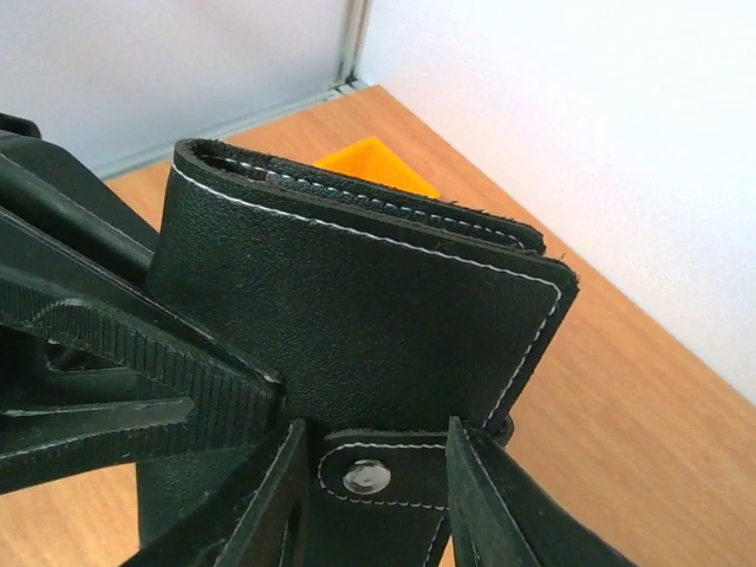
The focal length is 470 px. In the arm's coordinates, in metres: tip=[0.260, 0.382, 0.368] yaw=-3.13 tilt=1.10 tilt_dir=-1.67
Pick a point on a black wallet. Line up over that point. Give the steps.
Black wallet: pixel (308, 359)
Spot straight below the gripper: (377, 444)
Gap right in the image ≈ -0.016 m
Gap up in the image ≈ 0.010 m
Image right, in the arm's axes = (cos(yaw), sin(yaw)) = (cos(-3.13), sin(-3.13)) = (-1.000, -0.012)
Image up, in the arm's axes = (-sin(yaw), cos(yaw)) = (0.012, -1.000)
Move = gap right × image right + gap up × image up = -0.016 × (-1.000, -0.012) + 0.010 × (0.012, -1.000) = (0.016, -0.010) m
New position = tip + move = (0.260, 0.382) + (0.016, -0.010) = (0.276, 0.372) m
Distance to move = √(0.016² + (-0.010)²) = 0.019 m
Lined up to begin with (within 0.02 m)? 0.019 < 0.02, so yes
